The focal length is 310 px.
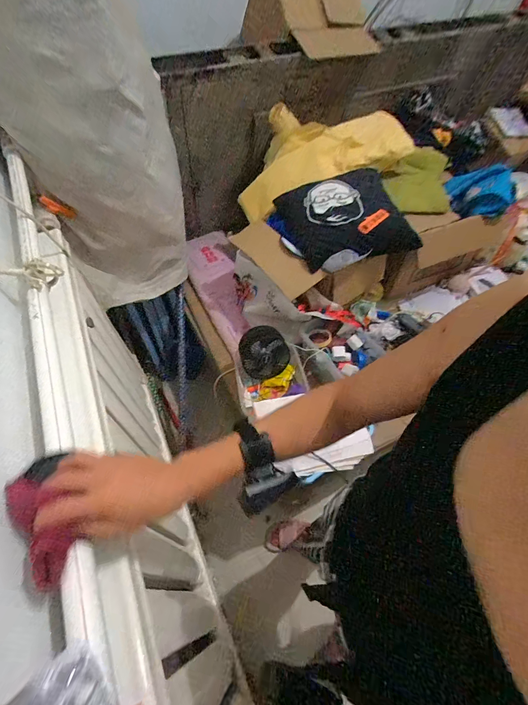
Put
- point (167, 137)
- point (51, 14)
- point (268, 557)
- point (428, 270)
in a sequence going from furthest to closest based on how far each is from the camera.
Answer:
point (428, 270) > point (268, 557) > point (167, 137) > point (51, 14)

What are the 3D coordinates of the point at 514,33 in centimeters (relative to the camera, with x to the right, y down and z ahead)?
(129.4, -164.2, 162.3)

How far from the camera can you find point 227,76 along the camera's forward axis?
111.1 centimetres

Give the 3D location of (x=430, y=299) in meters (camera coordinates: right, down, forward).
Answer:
(0.702, -0.222, 1.328)

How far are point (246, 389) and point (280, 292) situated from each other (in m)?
0.336

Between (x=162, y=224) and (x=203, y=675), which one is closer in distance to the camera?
(x=203, y=675)

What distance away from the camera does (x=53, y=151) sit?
0.787 metres

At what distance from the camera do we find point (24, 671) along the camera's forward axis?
0.849 ft

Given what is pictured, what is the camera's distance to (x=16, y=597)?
11.86 inches

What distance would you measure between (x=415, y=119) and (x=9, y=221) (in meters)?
1.781

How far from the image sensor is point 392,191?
1.149m

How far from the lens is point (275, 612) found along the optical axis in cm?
107.6

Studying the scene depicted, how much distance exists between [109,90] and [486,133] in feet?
5.703

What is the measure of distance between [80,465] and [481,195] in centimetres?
154.5

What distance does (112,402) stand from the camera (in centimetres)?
102.7

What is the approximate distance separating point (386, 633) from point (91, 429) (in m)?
0.471

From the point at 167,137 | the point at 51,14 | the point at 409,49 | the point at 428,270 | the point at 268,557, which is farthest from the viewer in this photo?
the point at 409,49

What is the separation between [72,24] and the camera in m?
0.627

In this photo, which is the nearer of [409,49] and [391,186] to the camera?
[391,186]

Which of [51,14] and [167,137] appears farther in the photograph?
[167,137]

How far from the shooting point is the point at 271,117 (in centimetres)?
112.9

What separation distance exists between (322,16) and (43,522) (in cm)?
177.5

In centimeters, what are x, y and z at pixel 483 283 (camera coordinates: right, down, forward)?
(96.1, -30.1, 137.8)
